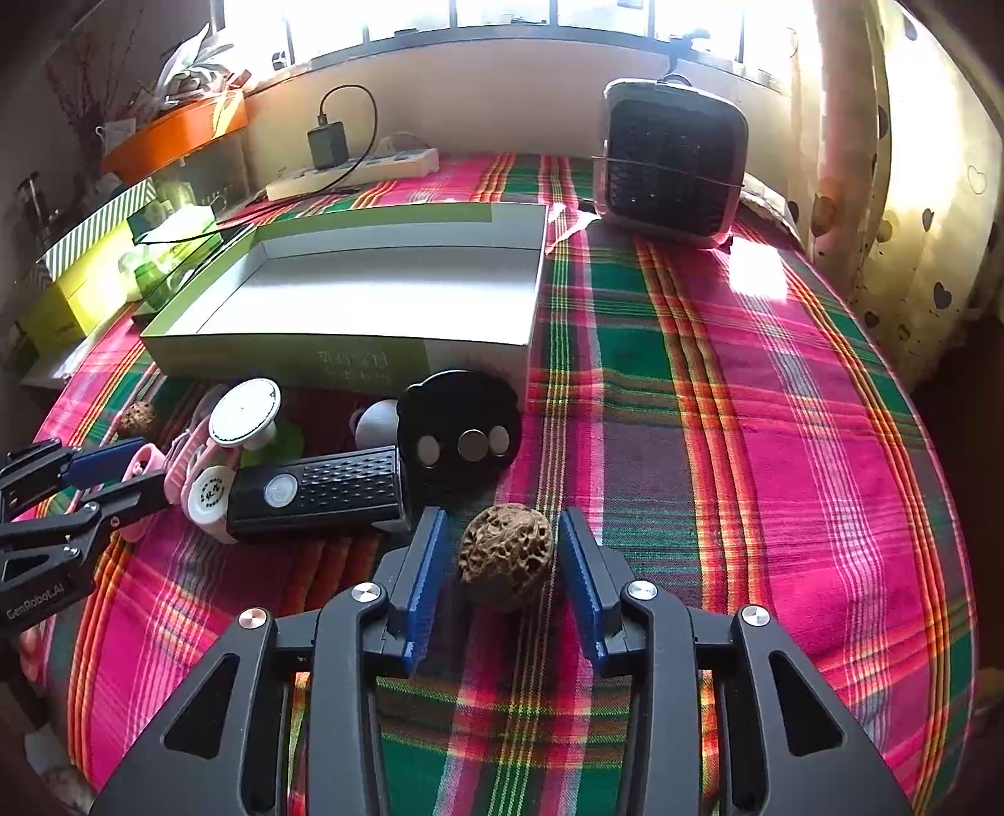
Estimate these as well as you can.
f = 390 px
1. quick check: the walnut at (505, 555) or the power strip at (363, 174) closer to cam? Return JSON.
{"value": "walnut"}
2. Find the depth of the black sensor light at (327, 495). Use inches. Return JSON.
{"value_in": 4.4}
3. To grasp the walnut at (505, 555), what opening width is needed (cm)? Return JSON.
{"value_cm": 2.7}
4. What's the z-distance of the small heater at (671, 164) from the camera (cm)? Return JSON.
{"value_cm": 21.3}
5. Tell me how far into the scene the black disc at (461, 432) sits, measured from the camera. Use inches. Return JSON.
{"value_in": 5.2}
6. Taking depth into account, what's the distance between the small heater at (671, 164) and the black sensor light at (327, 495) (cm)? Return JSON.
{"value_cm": 29.3}
